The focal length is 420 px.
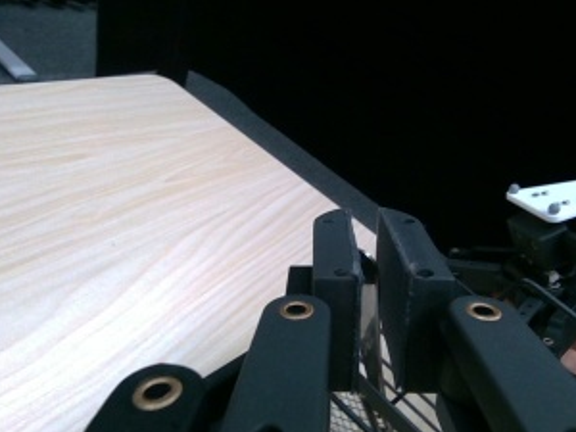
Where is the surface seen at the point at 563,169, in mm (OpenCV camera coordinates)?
(685, -115, 973)

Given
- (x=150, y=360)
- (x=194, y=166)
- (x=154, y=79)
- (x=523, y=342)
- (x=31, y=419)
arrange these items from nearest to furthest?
1. (x=523, y=342)
2. (x=31, y=419)
3. (x=150, y=360)
4. (x=194, y=166)
5. (x=154, y=79)

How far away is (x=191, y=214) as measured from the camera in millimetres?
350

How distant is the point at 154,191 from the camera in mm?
355

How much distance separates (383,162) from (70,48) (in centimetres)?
144.9

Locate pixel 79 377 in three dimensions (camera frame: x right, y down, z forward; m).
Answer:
(-0.108, 0.084, 0.228)

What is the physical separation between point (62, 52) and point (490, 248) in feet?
6.45

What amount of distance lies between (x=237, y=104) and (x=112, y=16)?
0.49 meters

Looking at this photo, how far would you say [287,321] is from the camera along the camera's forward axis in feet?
0.22

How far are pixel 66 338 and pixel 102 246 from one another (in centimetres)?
7.3

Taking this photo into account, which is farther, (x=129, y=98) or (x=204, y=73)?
(x=204, y=73)

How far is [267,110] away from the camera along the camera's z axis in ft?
5.03

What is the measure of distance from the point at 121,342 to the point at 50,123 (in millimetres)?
226

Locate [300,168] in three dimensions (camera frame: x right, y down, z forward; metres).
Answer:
(0.046, -0.163, 1.424)

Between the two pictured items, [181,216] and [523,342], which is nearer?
[523,342]

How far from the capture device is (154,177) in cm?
36.9

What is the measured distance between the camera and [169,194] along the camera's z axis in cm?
35.8

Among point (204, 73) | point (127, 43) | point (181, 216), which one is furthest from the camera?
point (204, 73)

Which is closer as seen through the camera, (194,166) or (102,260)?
(102,260)

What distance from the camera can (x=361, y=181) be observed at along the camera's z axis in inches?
53.81

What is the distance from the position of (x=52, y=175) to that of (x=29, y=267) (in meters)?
0.09

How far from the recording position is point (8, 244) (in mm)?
274

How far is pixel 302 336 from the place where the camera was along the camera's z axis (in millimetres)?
63
